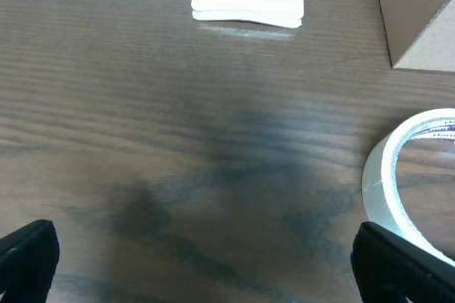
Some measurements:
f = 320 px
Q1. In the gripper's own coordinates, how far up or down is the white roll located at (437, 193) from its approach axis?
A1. It's 4.0 centimetres down in the gripper's frame.

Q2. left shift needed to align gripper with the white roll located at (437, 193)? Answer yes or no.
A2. no

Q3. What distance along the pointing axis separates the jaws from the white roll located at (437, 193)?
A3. Estimated 7.2 centimetres.

